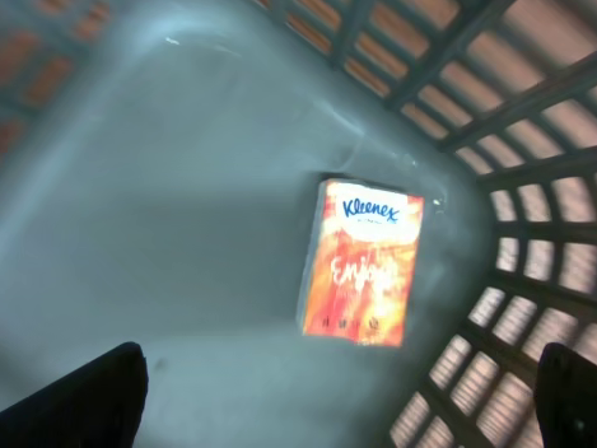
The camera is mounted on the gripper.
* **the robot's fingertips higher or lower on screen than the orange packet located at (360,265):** lower
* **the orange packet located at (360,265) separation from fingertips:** 11cm
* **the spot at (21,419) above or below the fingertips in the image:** below
